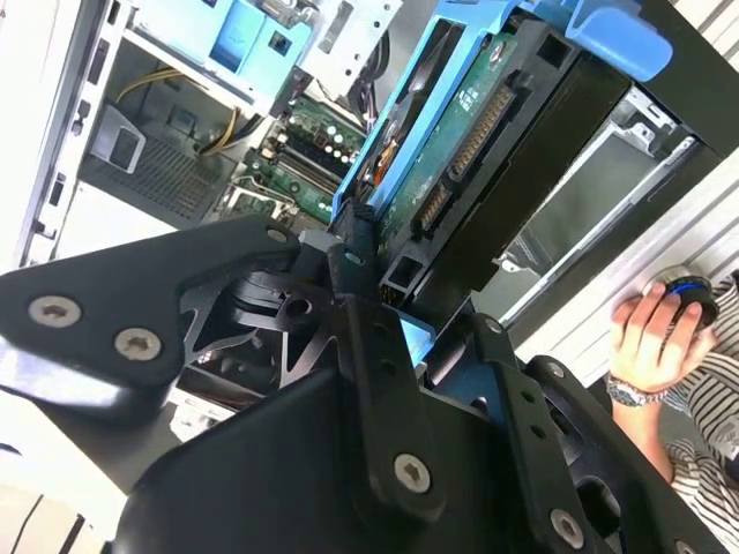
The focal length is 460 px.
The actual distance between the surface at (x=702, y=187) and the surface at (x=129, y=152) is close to 0.543 m.
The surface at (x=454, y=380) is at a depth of 0.118 m.
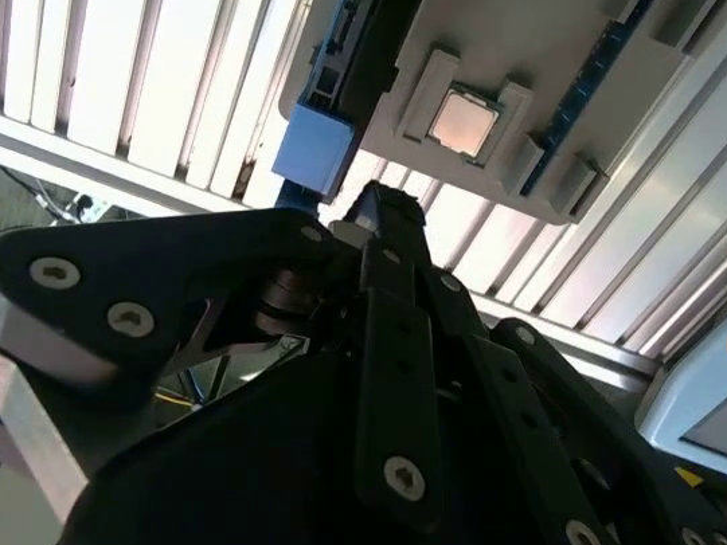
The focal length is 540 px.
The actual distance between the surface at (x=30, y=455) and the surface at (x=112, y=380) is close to 0.017 m.
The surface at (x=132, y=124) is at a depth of 0.340 m.
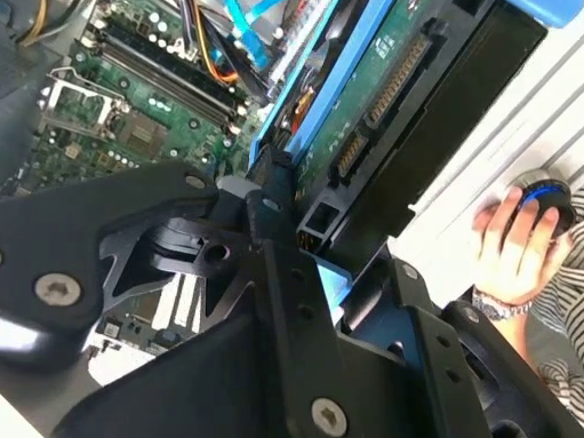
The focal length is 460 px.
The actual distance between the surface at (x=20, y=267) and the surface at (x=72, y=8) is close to 0.403 m.
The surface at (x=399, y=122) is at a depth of 0.108 m.
